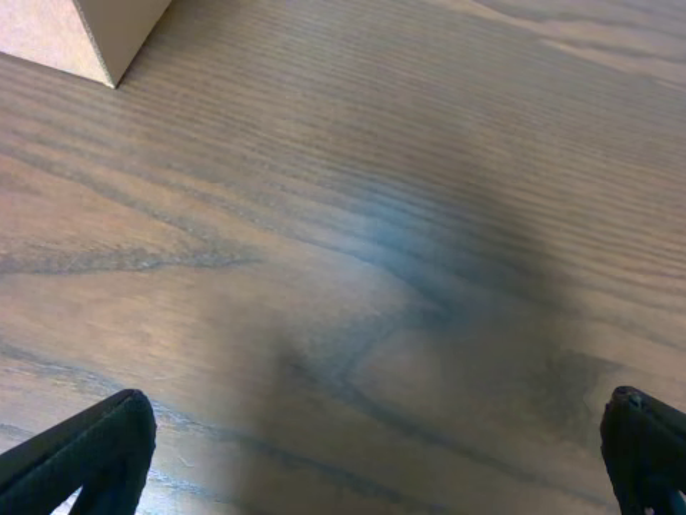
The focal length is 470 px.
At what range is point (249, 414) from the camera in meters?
0.164

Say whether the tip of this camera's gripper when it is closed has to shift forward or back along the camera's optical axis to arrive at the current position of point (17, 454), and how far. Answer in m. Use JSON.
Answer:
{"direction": "back", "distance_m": 0.021}

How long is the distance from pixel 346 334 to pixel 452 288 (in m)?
0.049

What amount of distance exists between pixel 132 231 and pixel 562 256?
0.183 meters

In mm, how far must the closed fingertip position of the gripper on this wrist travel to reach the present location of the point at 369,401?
78

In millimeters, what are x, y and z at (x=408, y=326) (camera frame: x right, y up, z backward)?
(26, -28, -183)

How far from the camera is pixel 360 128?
0.218 metres

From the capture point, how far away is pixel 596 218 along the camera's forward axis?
21.5 centimetres

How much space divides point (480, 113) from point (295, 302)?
136 millimetres

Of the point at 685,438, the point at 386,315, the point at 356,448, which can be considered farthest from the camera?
the point at 386,315

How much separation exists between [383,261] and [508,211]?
2.60 inches

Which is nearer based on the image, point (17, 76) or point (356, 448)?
point (356, 448)

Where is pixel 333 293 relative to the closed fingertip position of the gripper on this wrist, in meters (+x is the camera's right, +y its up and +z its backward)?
(-0.009, 0.020, -0.090)

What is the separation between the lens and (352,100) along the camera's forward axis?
22.4 centimetres

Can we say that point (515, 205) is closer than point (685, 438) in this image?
No

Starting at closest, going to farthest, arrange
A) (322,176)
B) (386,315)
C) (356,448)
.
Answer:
(356,448)
(386,315)
(322,176)

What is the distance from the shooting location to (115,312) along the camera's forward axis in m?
0.172

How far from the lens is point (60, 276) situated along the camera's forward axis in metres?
0.175

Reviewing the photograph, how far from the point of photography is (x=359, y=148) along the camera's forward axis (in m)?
0.214

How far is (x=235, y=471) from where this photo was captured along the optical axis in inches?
6.18

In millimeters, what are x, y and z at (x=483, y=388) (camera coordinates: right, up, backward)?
(55, -51, -177)

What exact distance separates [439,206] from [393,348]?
2.69 inches

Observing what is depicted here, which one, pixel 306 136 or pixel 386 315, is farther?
pixel 306 136

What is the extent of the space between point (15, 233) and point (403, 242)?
0.149 metres

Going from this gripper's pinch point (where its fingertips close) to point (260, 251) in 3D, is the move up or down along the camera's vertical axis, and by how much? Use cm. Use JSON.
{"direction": "up", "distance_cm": 3.7}

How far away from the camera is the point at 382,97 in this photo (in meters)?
0.227

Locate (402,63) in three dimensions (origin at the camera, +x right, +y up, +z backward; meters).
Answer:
(0.031, 0.100, -0.238)
